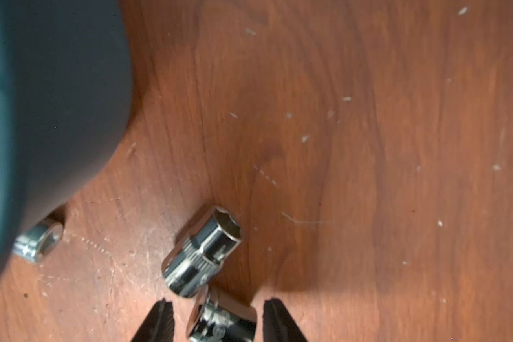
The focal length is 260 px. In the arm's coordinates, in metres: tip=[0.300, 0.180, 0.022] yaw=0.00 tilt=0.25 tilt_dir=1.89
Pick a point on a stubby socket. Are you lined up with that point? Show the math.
Stubby socket: pixel (192, 264)
Spot straight below the gripper: (225, 318)
Offset right in the image ≈ -0.011 m
Offset up in the image ≈ 0.022 m
Image right, in the arm's axes = (cos(yaw), sin(yaw)) = (cos(0.00), sin(0.00)) = (1.000, 0.000)
Image up, in the arm's axes = (-sin(yaw), cos(yaw)) = (0.000, 1.000)
Move = offset right × image right + offset up × image up = -0.011 × (1.000, 0.000) + 0.022 × (0.000, 1.000) = (-0.011, 0.022) m
New position = tip + move = (0.300, 0.180) + (-0.011, 0.022) = (0.289, 0.202) m
Length of the move = √((-0.011)² + 0.022²) = 0.025 m
Lined up (within 0.02 m)? 0.025 ≥ 0.02, so no
